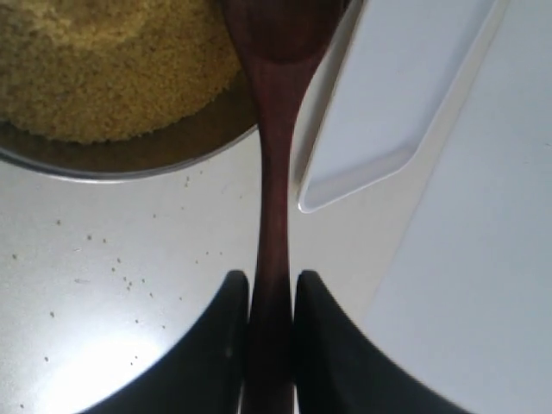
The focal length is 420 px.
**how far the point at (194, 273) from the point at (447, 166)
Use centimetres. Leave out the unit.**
39.5

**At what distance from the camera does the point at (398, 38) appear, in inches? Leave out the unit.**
12.4

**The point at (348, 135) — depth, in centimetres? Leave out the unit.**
35.1

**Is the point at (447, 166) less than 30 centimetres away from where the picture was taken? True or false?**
false

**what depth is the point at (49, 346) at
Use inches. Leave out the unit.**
10.0

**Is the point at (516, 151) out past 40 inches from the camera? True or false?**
false

